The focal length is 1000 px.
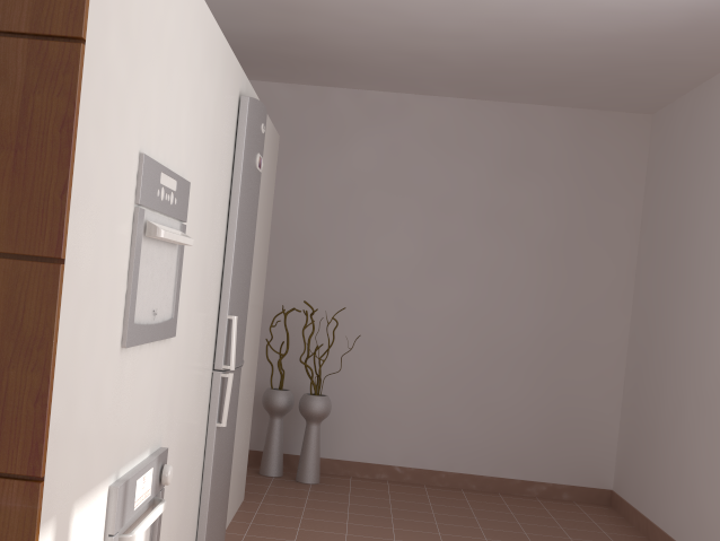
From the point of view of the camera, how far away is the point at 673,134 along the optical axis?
6008 mm

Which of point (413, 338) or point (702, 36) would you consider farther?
point (413, 338)

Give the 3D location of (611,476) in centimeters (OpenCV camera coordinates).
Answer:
(160, 131, 646)

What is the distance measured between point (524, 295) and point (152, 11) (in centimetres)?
452

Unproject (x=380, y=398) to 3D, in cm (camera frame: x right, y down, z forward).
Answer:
(13, 83, 648)

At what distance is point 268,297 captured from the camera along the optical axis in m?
6.50

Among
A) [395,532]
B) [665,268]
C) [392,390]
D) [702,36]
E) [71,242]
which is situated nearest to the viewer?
[71,242]

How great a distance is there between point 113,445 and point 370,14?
2995mm

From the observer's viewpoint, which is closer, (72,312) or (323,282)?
(72,312)

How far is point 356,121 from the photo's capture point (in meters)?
6.52

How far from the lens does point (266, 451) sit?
6.18 m

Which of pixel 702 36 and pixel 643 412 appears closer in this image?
pixel 702 36

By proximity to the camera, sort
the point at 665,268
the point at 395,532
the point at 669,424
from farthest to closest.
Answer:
the point at 665,268 > the point at 669,424 > the point at 395,532

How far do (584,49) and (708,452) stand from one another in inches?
80.4

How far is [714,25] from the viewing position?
4.48 m

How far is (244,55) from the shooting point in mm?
5846

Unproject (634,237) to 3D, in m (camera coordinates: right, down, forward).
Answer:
(1.74, -0.20, 6.49)

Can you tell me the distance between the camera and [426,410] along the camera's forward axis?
6.48m

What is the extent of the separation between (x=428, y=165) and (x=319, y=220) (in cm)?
78

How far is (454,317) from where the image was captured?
6.49 m

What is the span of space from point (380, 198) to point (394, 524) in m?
2.21

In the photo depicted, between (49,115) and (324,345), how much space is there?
478cm

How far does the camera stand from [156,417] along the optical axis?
2.78 m
